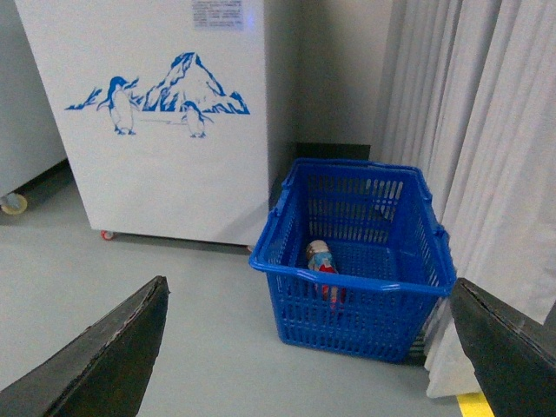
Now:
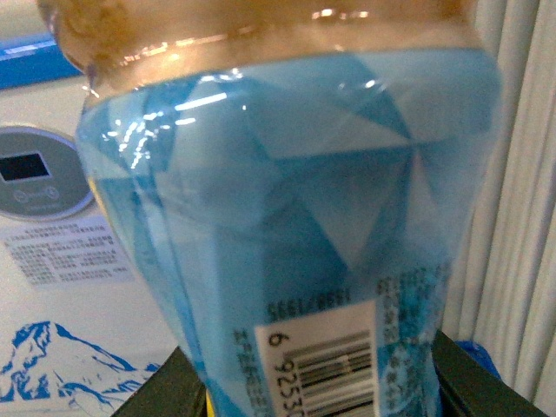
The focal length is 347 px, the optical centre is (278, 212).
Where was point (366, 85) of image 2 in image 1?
out of view
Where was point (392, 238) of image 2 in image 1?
out of view
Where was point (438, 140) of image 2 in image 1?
out of view
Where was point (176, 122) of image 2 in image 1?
out of view
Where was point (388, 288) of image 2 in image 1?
moved
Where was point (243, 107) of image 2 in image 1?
out of view
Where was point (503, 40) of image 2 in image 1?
out of view
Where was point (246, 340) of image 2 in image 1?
moved
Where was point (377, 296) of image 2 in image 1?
moved
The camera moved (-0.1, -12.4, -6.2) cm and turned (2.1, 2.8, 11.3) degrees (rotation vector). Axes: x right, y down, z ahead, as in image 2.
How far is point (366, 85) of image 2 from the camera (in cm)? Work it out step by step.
In image 1: out of view, so can't triangulate
Depth by eye ≈ 6.0 cm
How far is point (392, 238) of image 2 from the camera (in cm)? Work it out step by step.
In image 1: out of view, so can't triangulate
Depth by eye ≈ 6.3 cm
